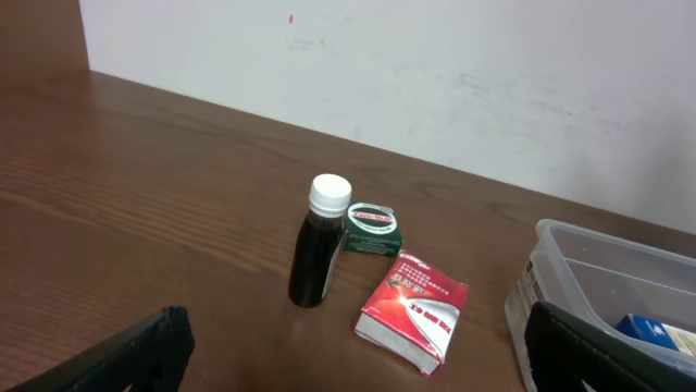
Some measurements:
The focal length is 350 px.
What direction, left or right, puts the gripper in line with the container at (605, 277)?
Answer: The lateral correction needed for the container at (605, 277) is to the right.
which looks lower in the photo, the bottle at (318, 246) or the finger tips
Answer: In the photo, the finger tips appear lower than the bottle at (318, 246).
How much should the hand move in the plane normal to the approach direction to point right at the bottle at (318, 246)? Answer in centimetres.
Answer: To center the bottle at (318, 246) on the tool axis, the gripper moves 2.5 cm left and 7.9 cm down.
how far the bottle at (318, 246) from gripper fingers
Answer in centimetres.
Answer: The gap from the gripper tips to the bottle at (318, 246) is around 17.3 cm.
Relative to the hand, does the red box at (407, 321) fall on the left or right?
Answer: Compared with the jaws, the red box at (407, 321) is off to the right.
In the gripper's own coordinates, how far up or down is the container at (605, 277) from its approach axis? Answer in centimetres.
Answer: For the arm to point straight at the container at (605, 277), its up/down shift in the gripper frame is 13.9 cm down.
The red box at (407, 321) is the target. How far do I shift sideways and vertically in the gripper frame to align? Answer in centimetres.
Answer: Aligning the claw with the red box at (407, 321) in the gripper's own frame takes 4.3 cm right and 13.1 cm down.
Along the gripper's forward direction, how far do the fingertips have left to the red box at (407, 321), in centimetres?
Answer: Projected onto the approach axis, the distance from the fingertips to the red box at (407, 321) comes to 12.9 cm.
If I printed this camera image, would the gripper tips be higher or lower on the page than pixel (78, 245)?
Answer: In the camera image, the gripper tips appear lower than pixel (78, 245).
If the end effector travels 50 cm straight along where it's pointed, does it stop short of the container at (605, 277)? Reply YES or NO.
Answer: NO
